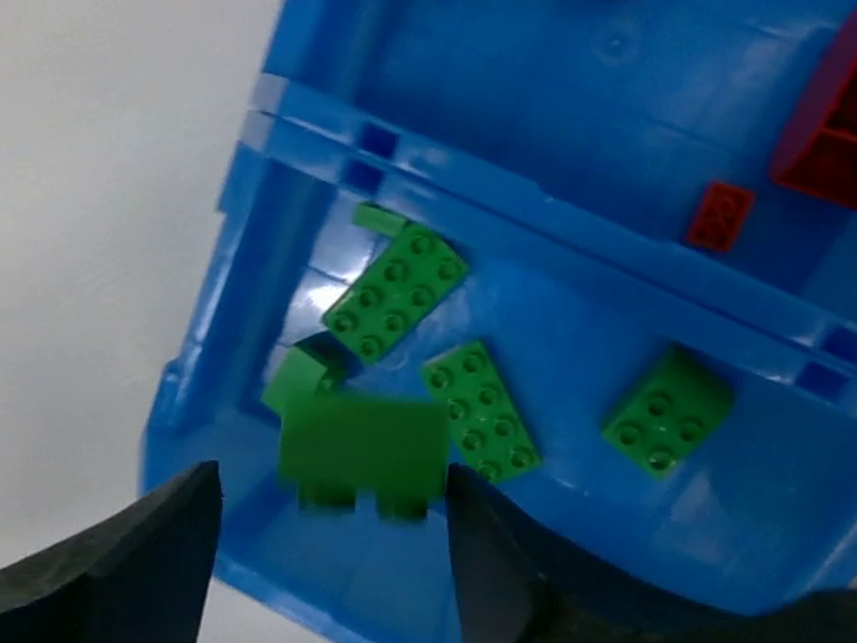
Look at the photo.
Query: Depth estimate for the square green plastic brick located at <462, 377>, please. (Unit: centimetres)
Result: approximately 29.5 cm
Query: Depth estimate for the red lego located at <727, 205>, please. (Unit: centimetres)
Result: approximately 25.4 cm
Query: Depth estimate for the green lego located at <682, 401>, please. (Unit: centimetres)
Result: approximately 26.5 cm
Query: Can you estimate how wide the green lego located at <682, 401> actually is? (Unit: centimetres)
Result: approximately 4.7 cm
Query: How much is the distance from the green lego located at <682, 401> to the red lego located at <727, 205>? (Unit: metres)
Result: approximately 0.078 m
